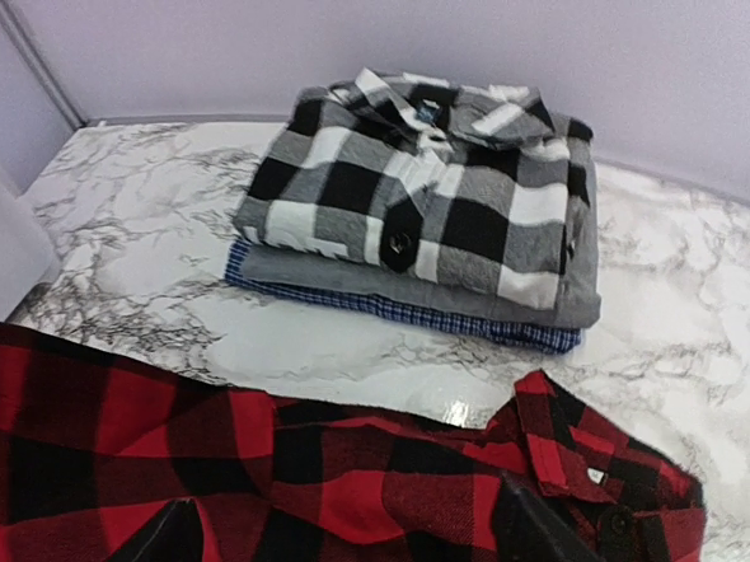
How far should the hand move laterally to line up with the cloth at (434, 181)?
A: left 64 millimeters
B: right 64 millimeters

B

Along the approach direction, how far is the cloth at (434, 181) past the fingertips?
A: 212 millimeters
B: 415 millimeters
C: 109 millimeters

A

